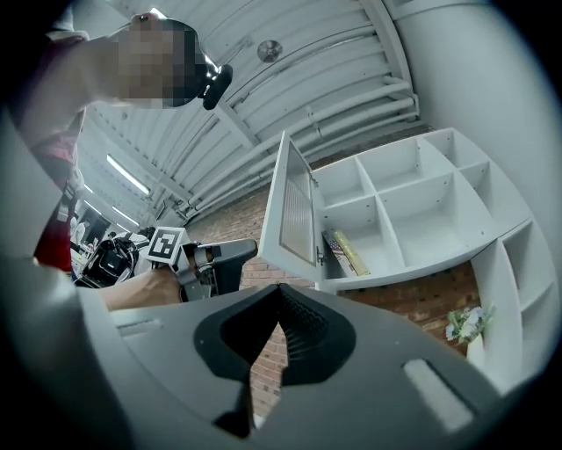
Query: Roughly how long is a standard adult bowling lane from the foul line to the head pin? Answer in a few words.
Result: About 18 metres (60 feet)
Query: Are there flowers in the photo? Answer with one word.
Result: Yes
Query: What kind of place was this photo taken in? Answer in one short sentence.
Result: It was taken indoors, in a room with a white ceiling and some exposed brick wall.
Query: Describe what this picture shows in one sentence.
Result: A wide-angle view from a gripper shows a white shelving unit with an open door, a person with a blurred face on the left, and a white ceiling with pipes above.
Query: Which lies at a shorter distance from the camera: the spot at (253, 141) or the cabinet door seen at (294, 211)? Reply in plain English.
Result: It looks like the cabinet door seen at (294, 211) is nearer.
